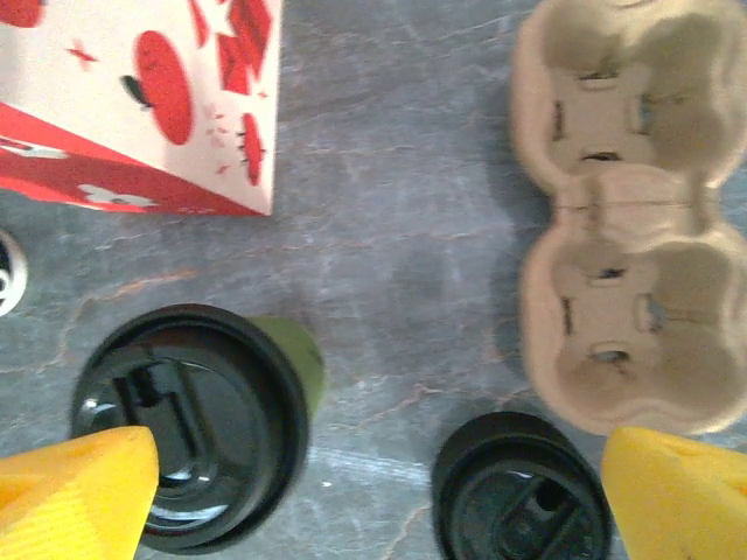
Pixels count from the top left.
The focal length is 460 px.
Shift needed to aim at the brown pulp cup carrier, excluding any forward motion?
13.6 centimetres to the right, then 4.9 centimetres up.

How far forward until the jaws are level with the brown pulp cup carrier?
Approximately 19.5 centimetres.

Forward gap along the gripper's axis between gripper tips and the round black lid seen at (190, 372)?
Approximately 5.4 centimetres.

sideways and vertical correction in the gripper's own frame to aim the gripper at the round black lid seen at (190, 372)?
6.3 centimetres to the left, then 2.3 centimetres down.

